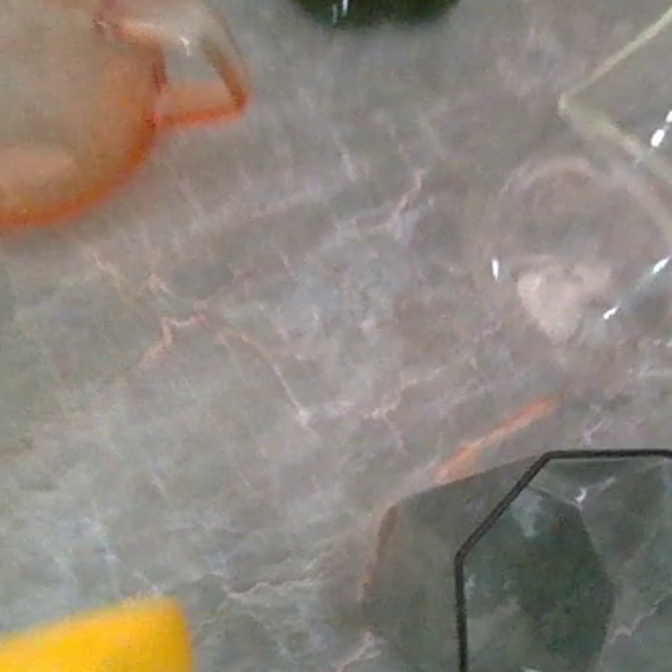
Question: Sideways distance, fingertips to the grey dripper at (595, 650)? Round it.
Answer: right by 3 centimetres

Question: How far forward along the gripper's axis does the grey dripper at (595, 650) sit relative to the gripper's fingertips? Round it.
Answer: roughly 6 centimetres

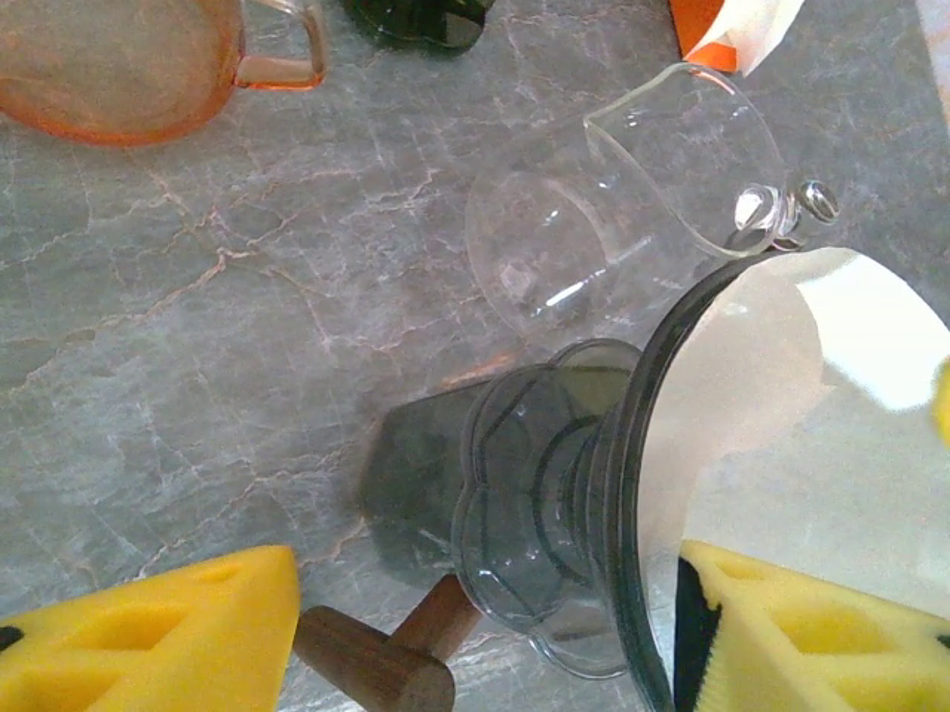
Question: How far forward along the gripper's axis does the dripper at (520, 519) sit relative to the gripper's fingertips? Round it.
Answer: roughly 6 centimetres

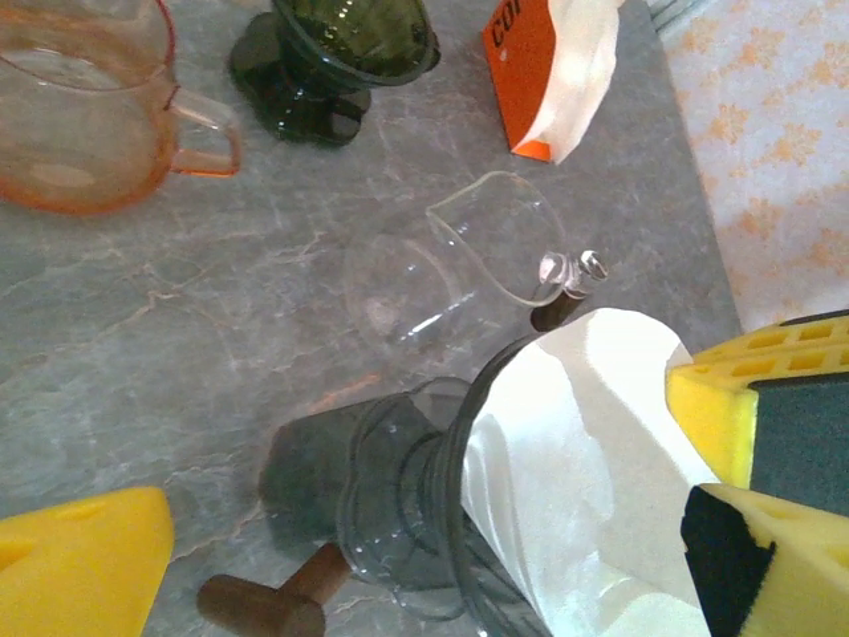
Question: How far forward along the gripper's axis does the wooden handle at (267, 604) sit relative to the gripper's fingertips? Round it.
Answer: roughly 5 centimetres

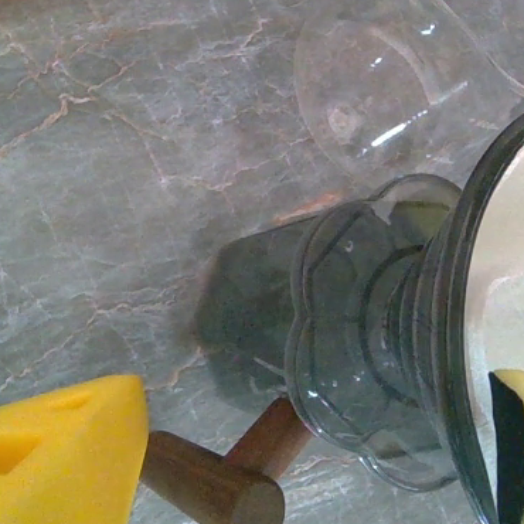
Question: How far forward along the gripper's axis does the wooden handle at (214, 485) sit relative to the gripper's fingertips? Round it.
Answer: roughly 4 centimetres

